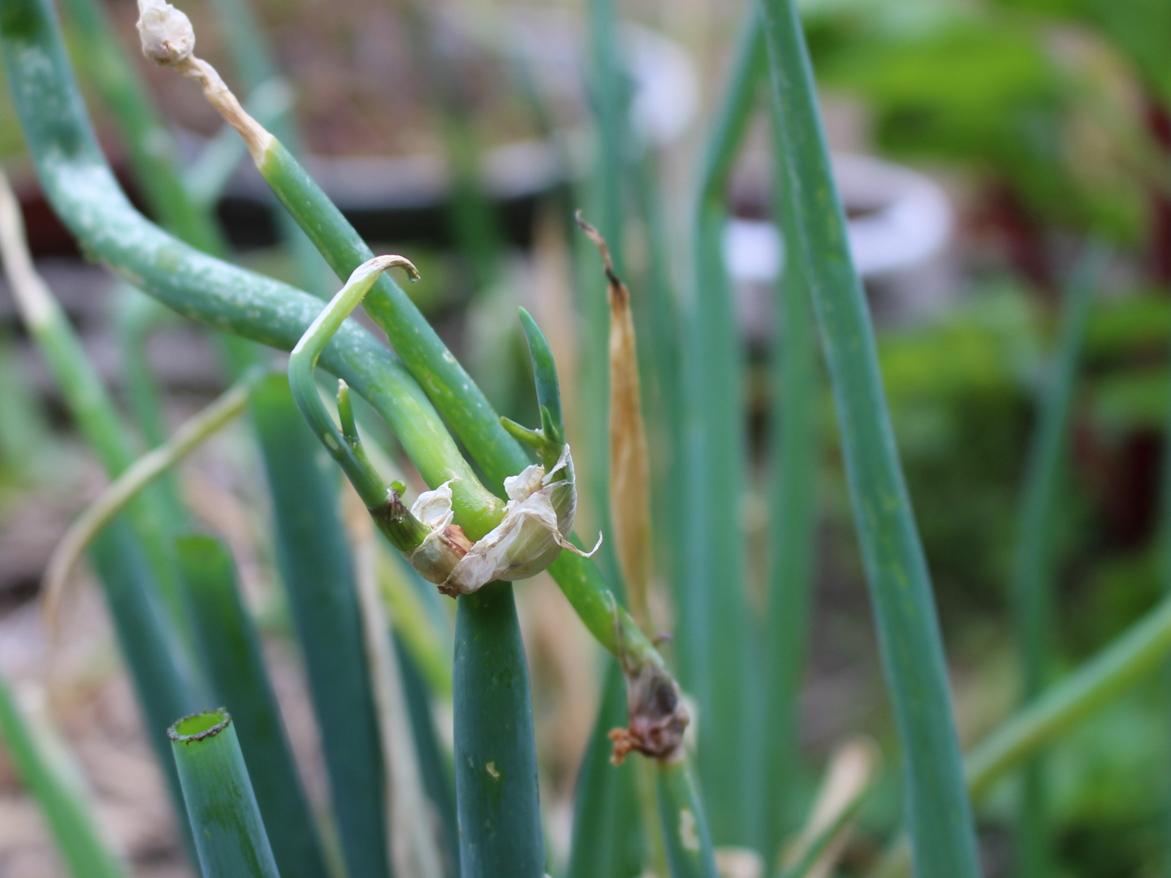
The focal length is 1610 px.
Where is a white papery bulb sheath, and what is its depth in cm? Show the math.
Position in the image: (506, 540)
Edges: (418, 568), (576, 495)
Size in pixels = sqrt((576 - 418)**2 + (568 - 495)**2) = 174 px
Real size ~ 2.6 cm
Depth = focal length * real size / size in pixels = 1610 * 2.6 / 174 = 24.1 cm
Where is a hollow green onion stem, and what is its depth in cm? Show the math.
Position in the image: (314, 399)
Edges: (350, 274), (400, 548)
Size in pixels = sqrt((400 - 350)**2 + (548 - 274)**2) = 279 px
Real size ~ 4.1 cm
Depth = focal length * real size / size in pixels = 1610 * 4.1 / 279 = 23.7 cm
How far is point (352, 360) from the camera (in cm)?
26.4
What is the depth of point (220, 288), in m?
0.289
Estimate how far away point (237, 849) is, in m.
0.275
